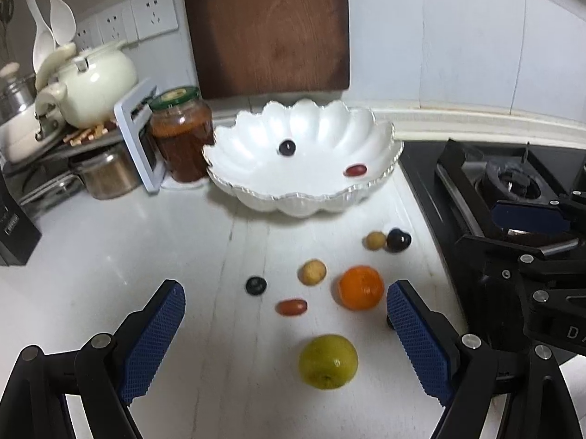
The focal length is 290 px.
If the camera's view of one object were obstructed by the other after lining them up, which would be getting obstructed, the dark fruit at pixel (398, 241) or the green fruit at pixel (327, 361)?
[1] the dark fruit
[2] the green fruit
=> 1
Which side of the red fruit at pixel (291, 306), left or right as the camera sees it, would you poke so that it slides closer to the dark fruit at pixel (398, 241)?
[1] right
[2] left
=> 2
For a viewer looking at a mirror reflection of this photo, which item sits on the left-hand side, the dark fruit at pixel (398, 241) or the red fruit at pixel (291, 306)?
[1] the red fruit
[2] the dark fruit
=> 2
